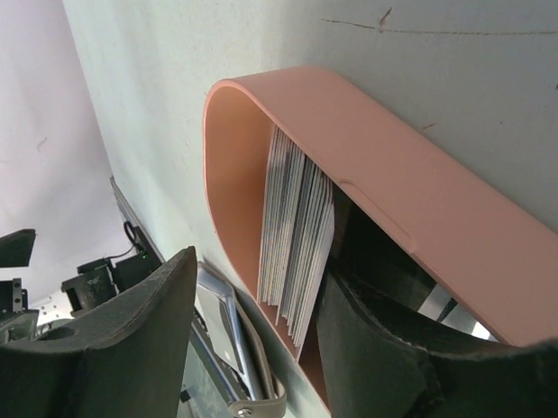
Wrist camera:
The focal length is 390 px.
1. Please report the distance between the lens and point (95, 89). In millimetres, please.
667 millimetres, roughly.
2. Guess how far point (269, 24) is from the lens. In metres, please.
Close to 0.178 metres.
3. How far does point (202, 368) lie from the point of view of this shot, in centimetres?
The depth is 65.0 centimetres.
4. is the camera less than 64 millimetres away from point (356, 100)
nope
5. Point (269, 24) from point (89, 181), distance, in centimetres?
Close to 82.6 centimetres.
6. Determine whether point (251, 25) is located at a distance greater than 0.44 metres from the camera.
nope
